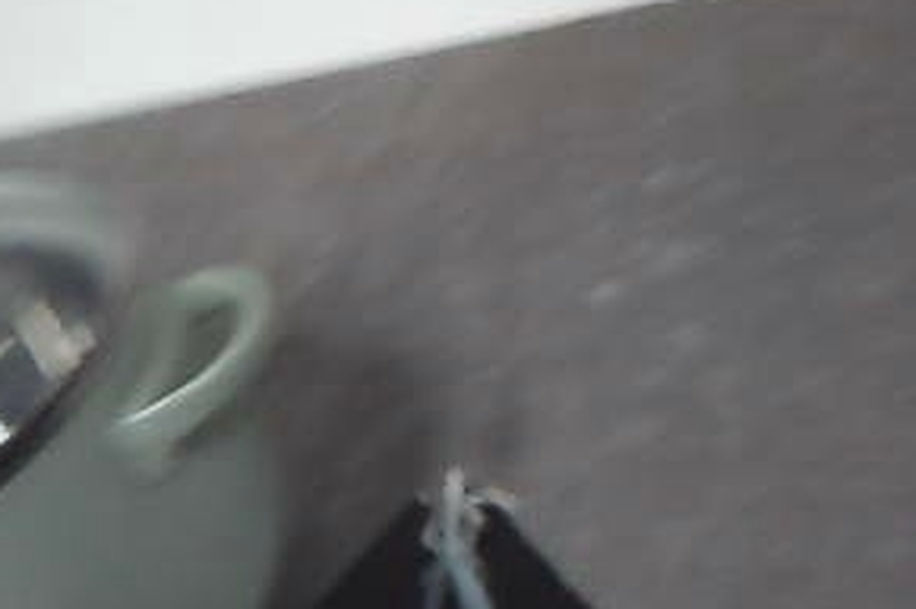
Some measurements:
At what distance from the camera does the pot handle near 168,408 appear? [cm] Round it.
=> 40 cm
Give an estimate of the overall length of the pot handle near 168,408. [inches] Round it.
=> 3 in
